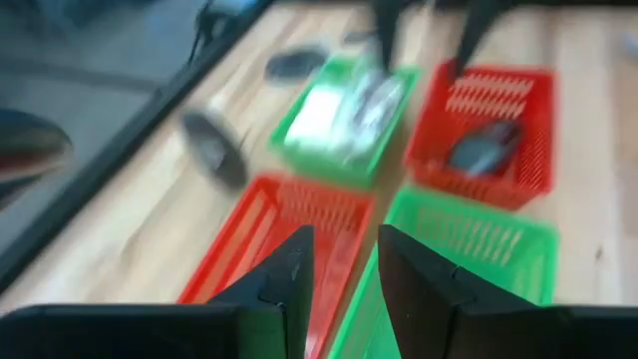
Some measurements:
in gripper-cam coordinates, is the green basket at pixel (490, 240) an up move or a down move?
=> Down.
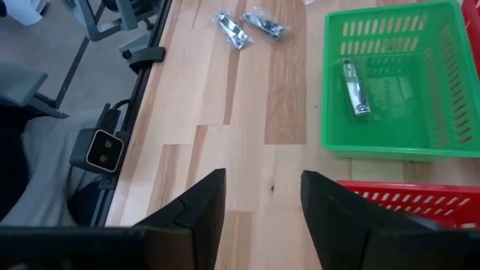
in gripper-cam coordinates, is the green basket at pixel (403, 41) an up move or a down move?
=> Up.
